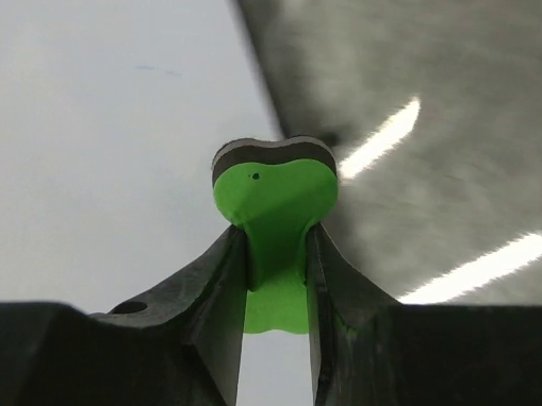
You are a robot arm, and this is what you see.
How far does the white board at (82, 118) lie from the point of view of this shot? Round it. Approx. 9 in.
Depth of the spot at (256, 168) from the viewer? Round it. Approx. 5 in.
How much depth separates the eraser at (276, 204) from the spot at (400, 43)? Round it. Approx. 3 in.
depth of the spot at (80, 67)
Round it. Approx. 9 in.
